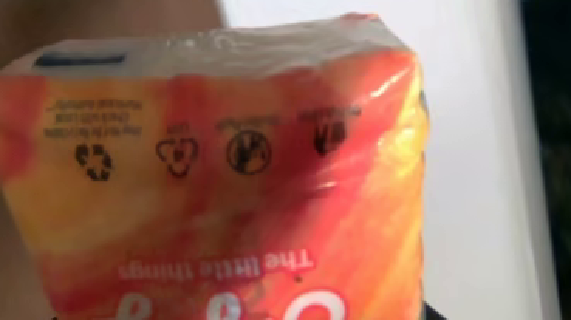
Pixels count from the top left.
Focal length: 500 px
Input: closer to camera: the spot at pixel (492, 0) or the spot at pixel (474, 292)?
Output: The spot at pixel (492, 0).
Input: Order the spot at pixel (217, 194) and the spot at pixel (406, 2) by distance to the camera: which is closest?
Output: The spot at pixel (217, 194).
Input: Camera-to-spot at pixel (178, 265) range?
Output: Around 2.4 in.
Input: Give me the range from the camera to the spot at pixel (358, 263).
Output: Around 2.6 in.
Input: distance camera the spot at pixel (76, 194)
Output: Around 2.4 in.
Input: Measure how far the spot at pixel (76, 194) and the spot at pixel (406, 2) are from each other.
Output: Around 23.1 in.
